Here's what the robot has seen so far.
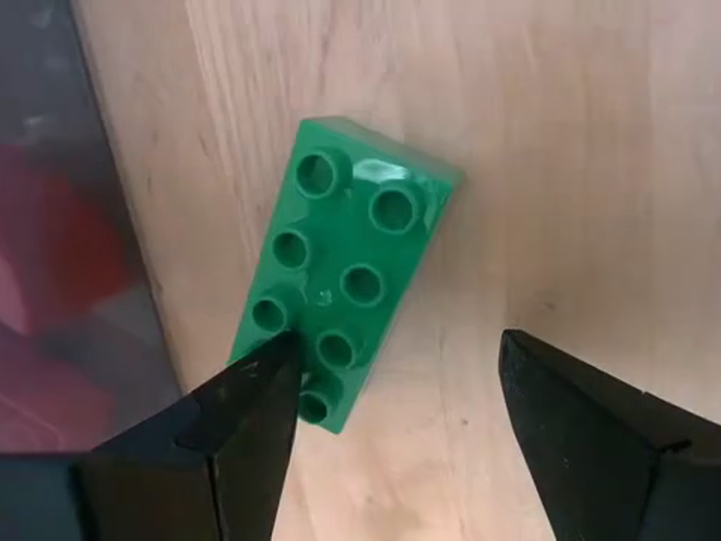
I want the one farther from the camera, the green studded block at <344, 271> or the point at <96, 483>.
green studded block at <344, 271>
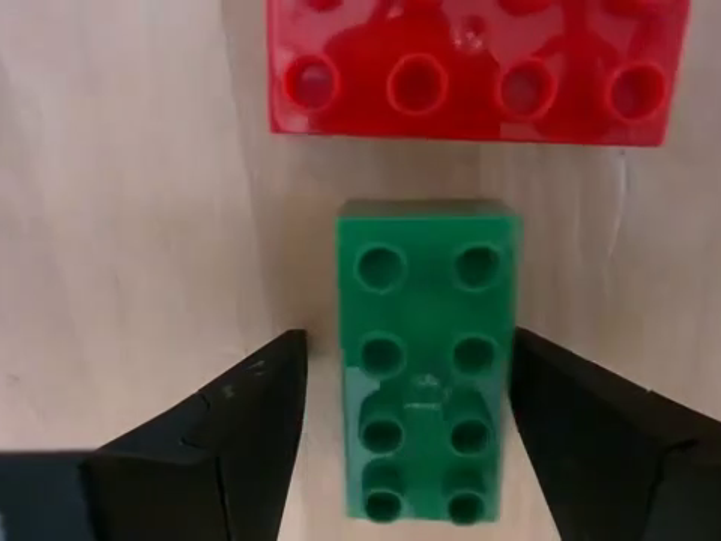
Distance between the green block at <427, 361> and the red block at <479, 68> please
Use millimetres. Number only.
49
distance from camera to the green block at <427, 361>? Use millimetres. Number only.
87
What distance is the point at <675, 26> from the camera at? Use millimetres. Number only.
68
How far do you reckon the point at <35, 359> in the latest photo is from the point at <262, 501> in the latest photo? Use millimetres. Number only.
70
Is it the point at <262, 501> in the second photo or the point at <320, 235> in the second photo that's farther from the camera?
point at <320, 235> in the second photo
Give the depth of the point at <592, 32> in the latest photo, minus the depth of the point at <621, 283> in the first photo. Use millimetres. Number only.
-25
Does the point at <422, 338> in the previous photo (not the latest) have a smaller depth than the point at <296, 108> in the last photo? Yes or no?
no
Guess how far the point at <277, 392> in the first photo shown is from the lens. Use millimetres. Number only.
81
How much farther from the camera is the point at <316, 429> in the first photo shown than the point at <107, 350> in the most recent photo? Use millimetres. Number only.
21
